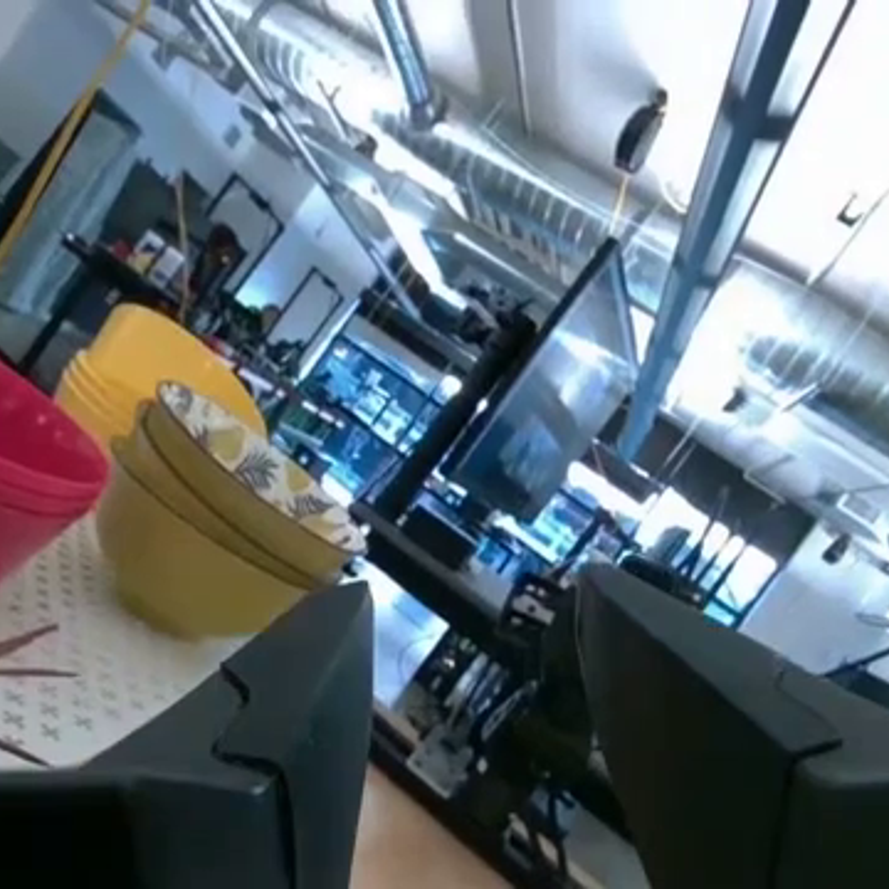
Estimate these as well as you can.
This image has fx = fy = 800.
end effector lateral offset to the yellow bowl located at (193, 588) (cm; use signs: + is left): +9.2
L/R offset to the white perforated rack located at (67, 717) (cm; use signs: + is left): +10.5
vertical aim offset for the white perforated rack located at (67, 717), gripper frame (cm; use signs: + is up): -9.6
